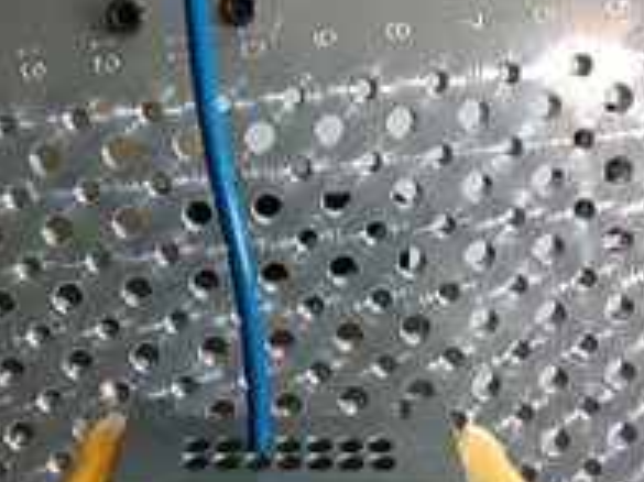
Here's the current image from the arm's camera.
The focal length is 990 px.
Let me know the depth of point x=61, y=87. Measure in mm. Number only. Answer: 273
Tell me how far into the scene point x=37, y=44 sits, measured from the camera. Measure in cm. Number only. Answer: 27.1
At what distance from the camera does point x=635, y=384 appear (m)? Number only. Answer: 0.303
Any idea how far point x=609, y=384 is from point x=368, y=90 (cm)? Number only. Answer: 11.4
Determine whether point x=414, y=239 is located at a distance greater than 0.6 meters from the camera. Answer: no
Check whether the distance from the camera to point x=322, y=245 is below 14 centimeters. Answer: no
